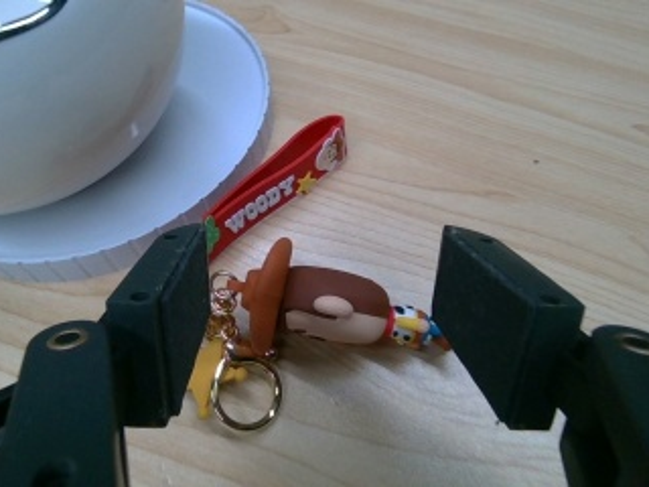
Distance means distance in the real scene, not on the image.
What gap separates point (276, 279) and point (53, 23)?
0.08 meters

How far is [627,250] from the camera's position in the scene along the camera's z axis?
17.4 centimetres

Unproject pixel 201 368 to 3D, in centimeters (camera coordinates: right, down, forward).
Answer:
(-4.0, 4.0, 13.9)

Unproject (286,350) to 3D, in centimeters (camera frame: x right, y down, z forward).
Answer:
(-1.3, 3.6, 15.0)

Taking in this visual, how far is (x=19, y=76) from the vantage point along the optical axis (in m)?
0.10

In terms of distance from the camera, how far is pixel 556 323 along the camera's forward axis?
0.07 meters

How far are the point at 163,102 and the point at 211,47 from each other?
7.8cm

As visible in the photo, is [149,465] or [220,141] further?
[220,141]

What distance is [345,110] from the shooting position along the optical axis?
8.18 inches

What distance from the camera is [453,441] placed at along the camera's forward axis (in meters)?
0.14

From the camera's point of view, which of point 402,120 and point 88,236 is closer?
point 88,236

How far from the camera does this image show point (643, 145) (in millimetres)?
202

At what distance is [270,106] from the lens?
202 mm

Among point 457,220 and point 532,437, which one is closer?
point 532,437

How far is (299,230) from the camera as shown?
0.570 ft

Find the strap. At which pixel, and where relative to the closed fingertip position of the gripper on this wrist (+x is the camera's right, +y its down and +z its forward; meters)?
(280,187), offset (-0.016, -0.030, 0.057)

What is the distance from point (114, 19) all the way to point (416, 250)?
124 millimetres

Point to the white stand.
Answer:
(90,191)

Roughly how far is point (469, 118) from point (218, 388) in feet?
0.52

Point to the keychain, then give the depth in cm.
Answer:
(319, 305), 12.6 cm
